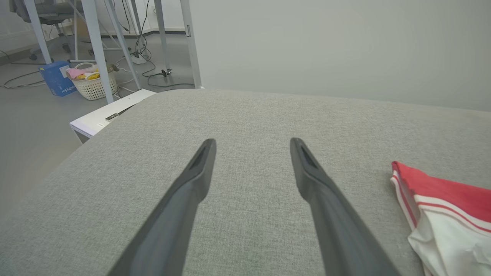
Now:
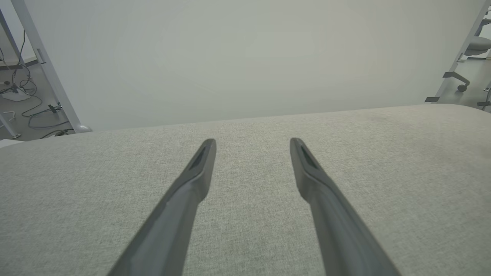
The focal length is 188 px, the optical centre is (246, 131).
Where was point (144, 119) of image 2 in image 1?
[247, 88]
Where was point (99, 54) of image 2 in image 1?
[229, 32]
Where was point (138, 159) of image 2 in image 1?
[273, 109]
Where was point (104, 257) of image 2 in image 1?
[272, 151]
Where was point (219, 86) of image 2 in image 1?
[317, 68]
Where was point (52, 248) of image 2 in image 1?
[240, 142]
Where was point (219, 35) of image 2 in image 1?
[330, 23]
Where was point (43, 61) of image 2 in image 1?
[189, 35]
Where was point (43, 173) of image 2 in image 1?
[215, 107]
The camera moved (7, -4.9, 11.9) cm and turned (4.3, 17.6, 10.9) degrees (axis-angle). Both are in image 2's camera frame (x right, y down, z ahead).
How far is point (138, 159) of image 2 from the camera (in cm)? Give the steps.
Same point in image 1: (273, 109)
Lens distortion: small
Without the rotation = (273, 109) rotated by (-4.3, -17.6, -10.9) degrees = (212, 124)
Parallax in x = 212 - 138 = 74 px
Pixels from centre = 212 - 246 = -34 px
Depth = (focal length * move right - pixels from centre * move ahead) / parallax = (188 * 7 - (-34) * 11.9) / 74 = (1316 - (-404.6)) / 74 = 1720.6 / 74 = 23.3 cm
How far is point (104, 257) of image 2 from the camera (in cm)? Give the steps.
Same point in image 1: (272, 151)
Lens distortion: too large to triangulate
Estimated depth ~ 13.5 cm
